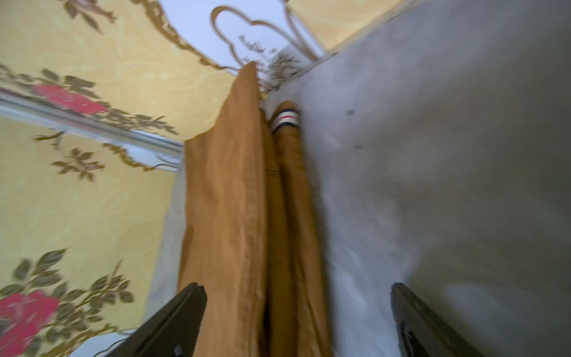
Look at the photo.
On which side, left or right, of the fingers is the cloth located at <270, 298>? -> left
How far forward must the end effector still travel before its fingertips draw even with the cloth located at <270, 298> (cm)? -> 2.2 centimeters
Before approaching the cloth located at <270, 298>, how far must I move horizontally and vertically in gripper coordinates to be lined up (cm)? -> left 1.3 centimeters / down 3.5 centimeters
